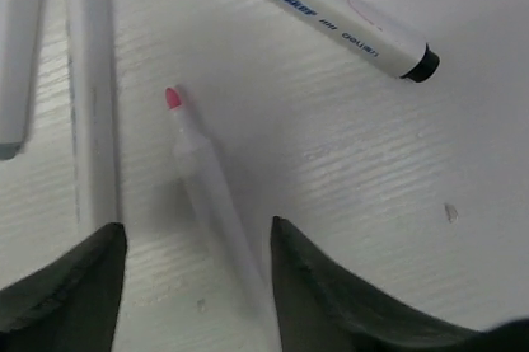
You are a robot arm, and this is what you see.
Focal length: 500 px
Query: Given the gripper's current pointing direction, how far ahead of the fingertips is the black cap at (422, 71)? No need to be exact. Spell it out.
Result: Four centimetres
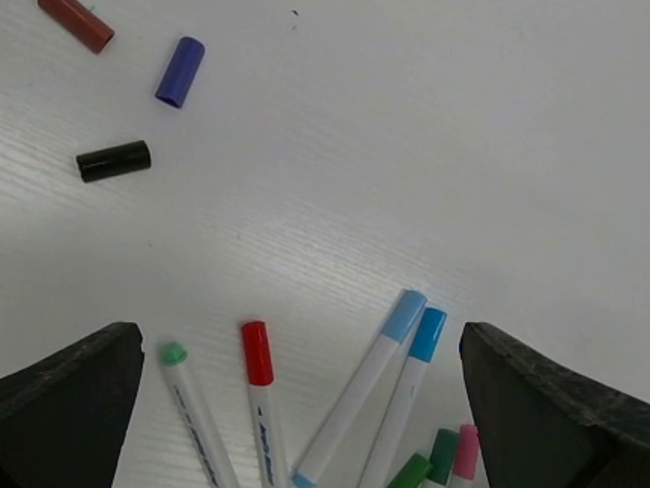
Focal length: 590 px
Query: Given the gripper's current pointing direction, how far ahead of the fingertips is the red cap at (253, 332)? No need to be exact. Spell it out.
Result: Seven centimetres
